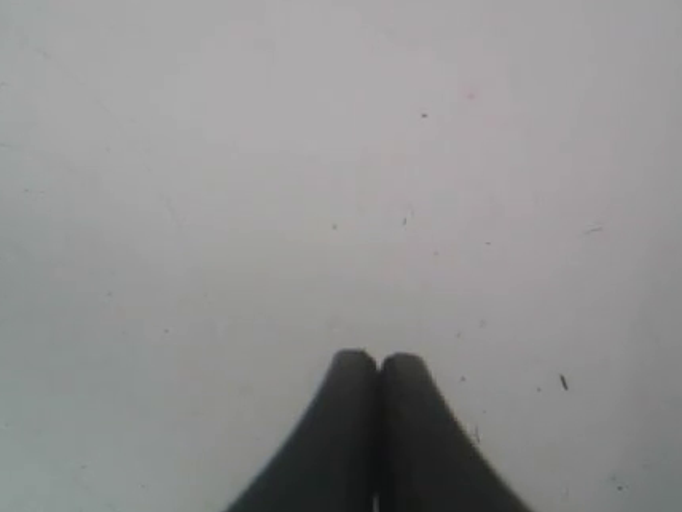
Point 400,485 or point 265,326: which one is farther away from the camera?
A) point 400,485 B) point 265,326
B

Distance between point 265,326 and point 400,485 please
A) 845 mm B) 1834 mm C) 389 mm D) 179 mm
D

How far into the scene is point 252,34, counting from the camera?
A) 278 mm B) 458 mm C) 755 mm D) 169 mm
A

What distance separates point 129,260 from the camera?
A) 185 mm B) 129 mm C) 265 mm
C

In this picture, how far from the camera is point 383,348?
A) 792 mm B) 377 mm C) 547 mm D) 260 mm
D

